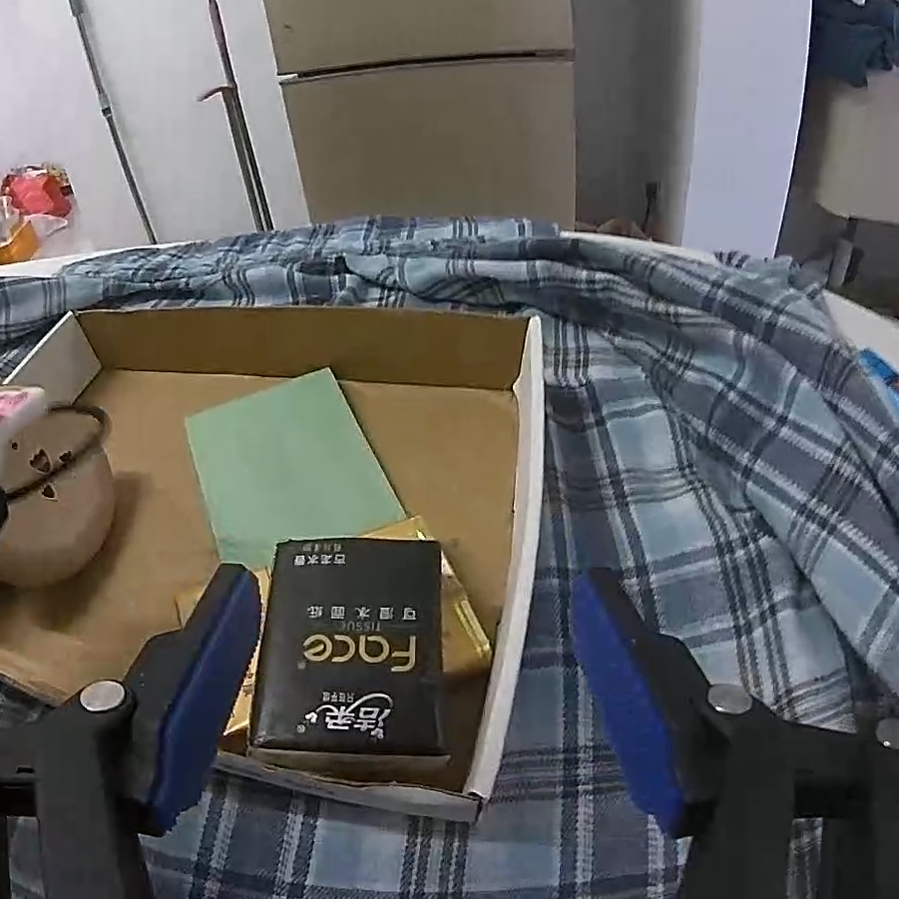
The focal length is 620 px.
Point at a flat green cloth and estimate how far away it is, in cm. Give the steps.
Location: (297, 466)
Edges: (201, 499), (367, 442)
Span in the image = √((367 − 201)² + (499 − 442)²) = 176 px
Real span ≈ 7.0 cm
Distance from the camera = focal length × real span / span in the image = 620 × 7.0 / 176 = 24.7 cm
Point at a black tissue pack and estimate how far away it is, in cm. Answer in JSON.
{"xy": [352, 661], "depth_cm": 14.2}
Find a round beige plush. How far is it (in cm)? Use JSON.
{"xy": [58, 511], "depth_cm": 20.6}
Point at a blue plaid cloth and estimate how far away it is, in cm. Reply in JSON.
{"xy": [761, 471], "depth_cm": 19.5}
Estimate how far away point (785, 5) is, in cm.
77.7
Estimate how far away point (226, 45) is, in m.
1.088
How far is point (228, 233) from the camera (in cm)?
171.8
